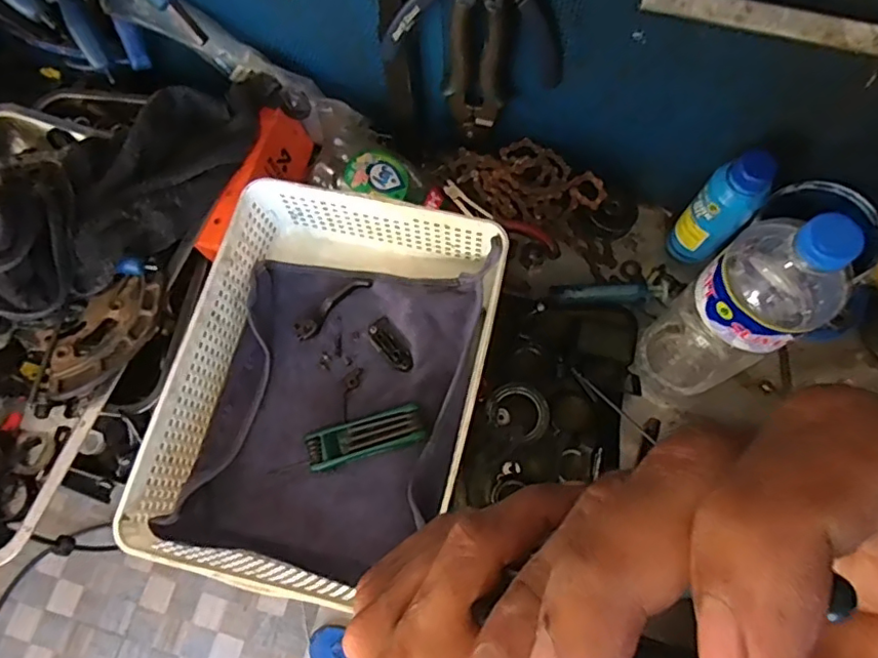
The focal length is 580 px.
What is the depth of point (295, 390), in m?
0.472
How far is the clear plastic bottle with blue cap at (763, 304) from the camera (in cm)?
44.8
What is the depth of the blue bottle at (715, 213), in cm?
54.2
